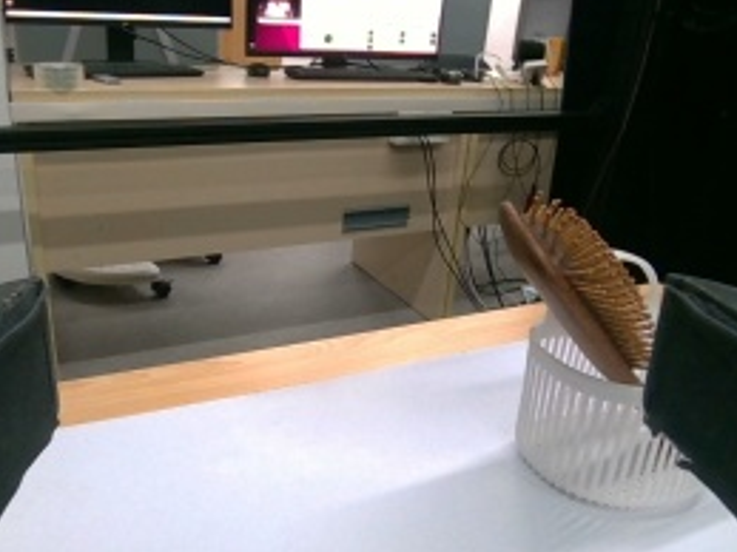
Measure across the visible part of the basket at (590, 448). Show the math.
Actual span ≈ 12.2 cm
Edges: (524, 378), (681, 505)
Apparent span = sqrt((681 - 524)^2 + (505 - 378)^2) = 202 px
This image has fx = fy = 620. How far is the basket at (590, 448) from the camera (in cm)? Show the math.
Depth = focal length * actual span / apparent span = 620 * 12.2 / 202 = 37.4 cm
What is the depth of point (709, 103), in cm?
144.0
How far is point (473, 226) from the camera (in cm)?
185.1
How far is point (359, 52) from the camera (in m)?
1.845
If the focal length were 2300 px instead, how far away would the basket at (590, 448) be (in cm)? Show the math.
Depth = focal length * actual span / apparent span = 2300 * 12.2 / 202 = 138.9 cm
